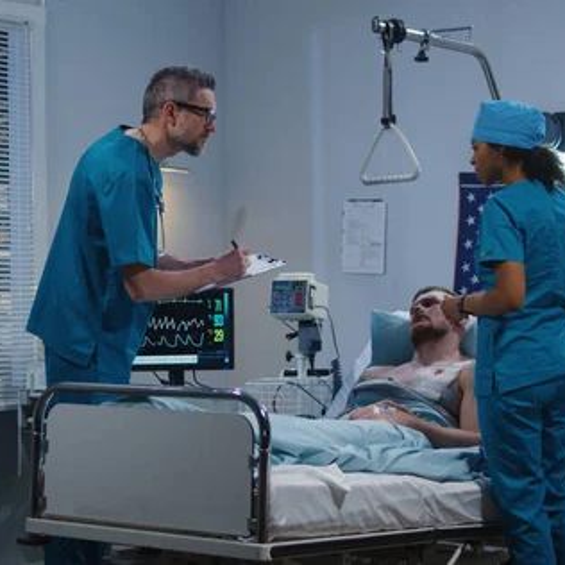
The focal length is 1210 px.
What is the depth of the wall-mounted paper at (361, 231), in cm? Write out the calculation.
Endpoints: (364, 198), (363, 274)
True span ≈ 36.9 cm
Span in the image = √((364 - 363)² + (274 - 198)²) = 76 px
Distance from the camera = focal length × true span / span in the image = 1210 × 36.9 / 76 = 587.5 cm
